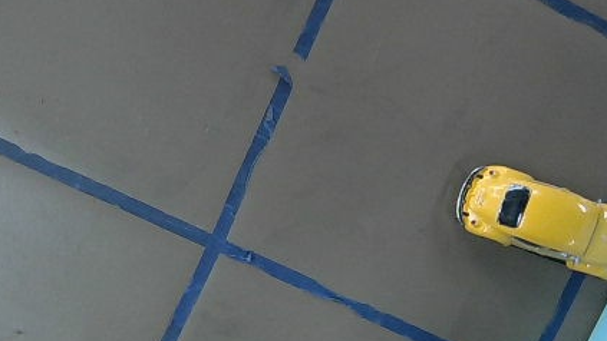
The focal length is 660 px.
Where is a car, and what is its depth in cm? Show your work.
Pixel: (513, 209)
Endpoints: (535, 253), (559, 188)
Apparent size = sqrt((559 - 535)**2 + (253 - 188)**2) = 69 px
True size ~ 4.3 cm
Distance from the camera = focal length * true size / apparent size = 660 * 4.3 / 69 = 41.1 cm
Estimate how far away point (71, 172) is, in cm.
43.6
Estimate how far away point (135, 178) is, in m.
0.438
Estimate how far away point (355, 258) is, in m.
0.452
